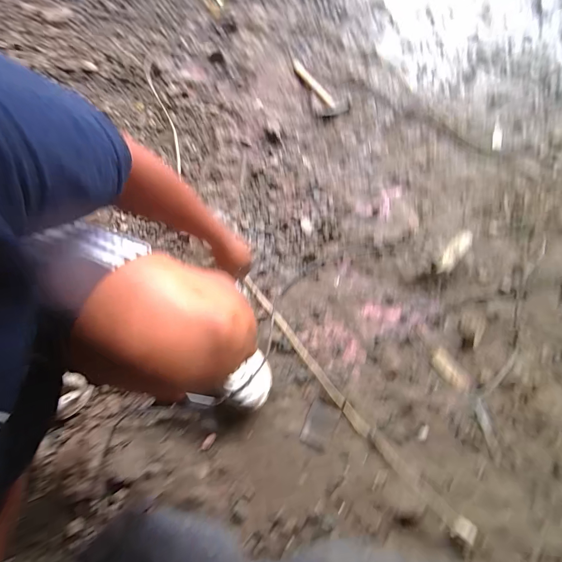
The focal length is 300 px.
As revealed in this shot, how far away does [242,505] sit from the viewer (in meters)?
0.68

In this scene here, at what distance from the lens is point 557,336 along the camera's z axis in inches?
30.19

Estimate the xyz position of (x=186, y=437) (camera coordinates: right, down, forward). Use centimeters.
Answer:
(-22.7, 37.5, 71.8)

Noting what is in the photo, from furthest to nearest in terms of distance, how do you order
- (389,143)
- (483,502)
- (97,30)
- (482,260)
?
1. (97,30)
2. (389,143)
3. (482,260)
4. (483,502)

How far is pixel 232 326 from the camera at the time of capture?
275mm

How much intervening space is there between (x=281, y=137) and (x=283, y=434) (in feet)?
2.68

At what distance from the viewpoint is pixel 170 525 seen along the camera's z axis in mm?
489

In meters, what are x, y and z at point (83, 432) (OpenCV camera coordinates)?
(-0.472, 0.362, 0.715)

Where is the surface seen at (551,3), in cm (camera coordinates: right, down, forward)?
(96.9, -99.3, 107.0)

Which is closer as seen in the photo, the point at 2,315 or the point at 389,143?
the point at 2,315

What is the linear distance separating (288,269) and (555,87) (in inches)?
41.81

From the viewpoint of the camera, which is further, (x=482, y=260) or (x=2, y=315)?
(x=482, y=260)

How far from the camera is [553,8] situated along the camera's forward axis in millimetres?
1061

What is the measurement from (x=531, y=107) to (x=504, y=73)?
0.16 m

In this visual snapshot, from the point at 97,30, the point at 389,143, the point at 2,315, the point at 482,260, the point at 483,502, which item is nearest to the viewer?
the point at 2,315

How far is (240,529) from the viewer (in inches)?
26.31

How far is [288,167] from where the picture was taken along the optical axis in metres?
0.90

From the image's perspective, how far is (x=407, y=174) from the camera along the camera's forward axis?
88.8cm

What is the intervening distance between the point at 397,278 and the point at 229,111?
71.9 cm

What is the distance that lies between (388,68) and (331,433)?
1145 millimetres

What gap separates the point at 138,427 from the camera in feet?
2.40

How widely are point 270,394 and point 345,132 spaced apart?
2.605 ft

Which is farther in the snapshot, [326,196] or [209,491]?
[326,196]
